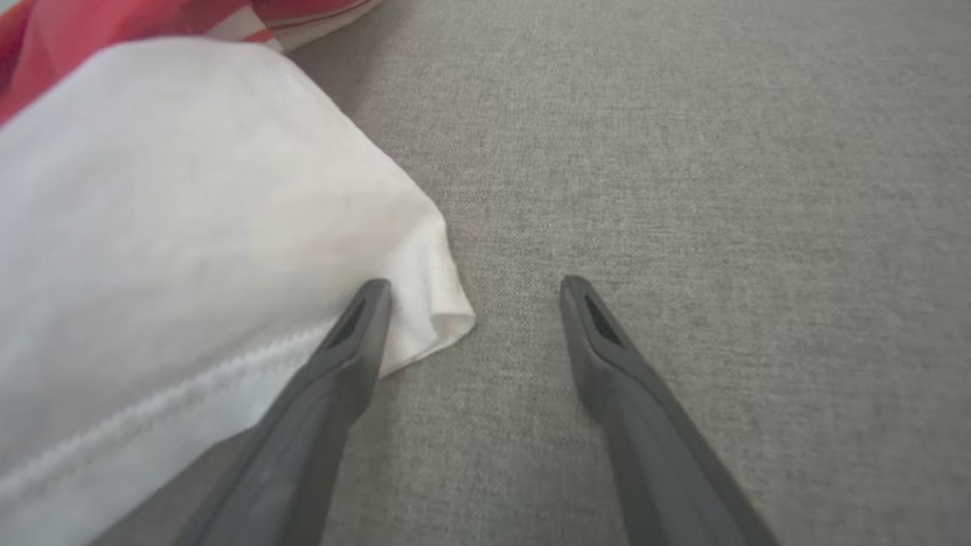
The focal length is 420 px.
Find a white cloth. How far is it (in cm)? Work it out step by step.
Location: (172, 218)
Edges: (33, 104), (218, 439)
Size in the image = √((218 − 33)² + (439 − 104)²) = 383 px
True size ≈ 7.0 cm
Depth = focal length × true size ÷ size in the image = 420 × 7.0 ÷ 383 = 7.7 cm
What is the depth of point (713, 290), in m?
0.10
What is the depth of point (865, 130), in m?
0.12
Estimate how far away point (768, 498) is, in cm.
7.5
